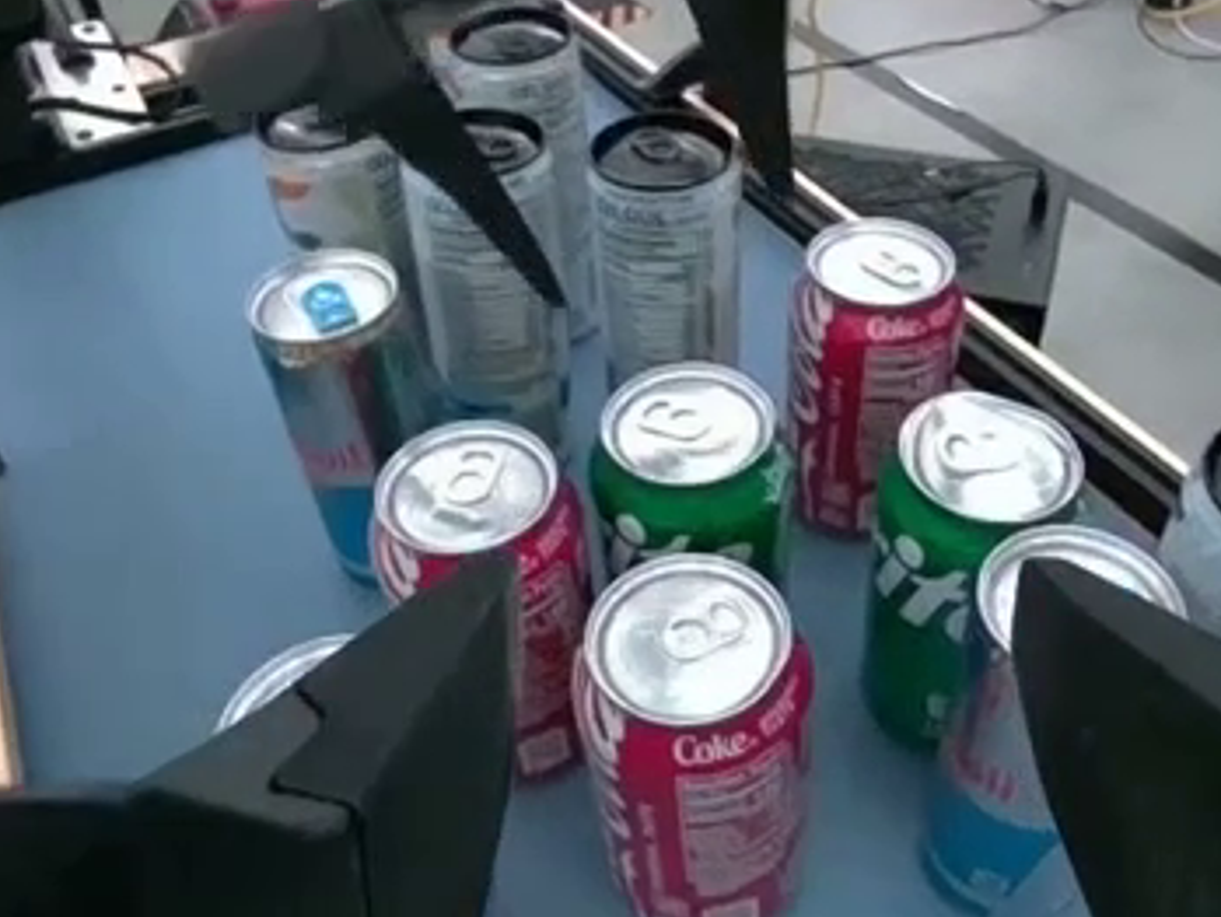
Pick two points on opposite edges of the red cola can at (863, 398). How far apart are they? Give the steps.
True size ≈ 13.0 cm
Endpoints: (841, 534), (893, 220)
Size in pixels = √((893 - 841)² + (534 - 220)²) = 318 px
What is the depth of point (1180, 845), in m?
0.081
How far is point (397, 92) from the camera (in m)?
0.270
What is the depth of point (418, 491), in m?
0.336
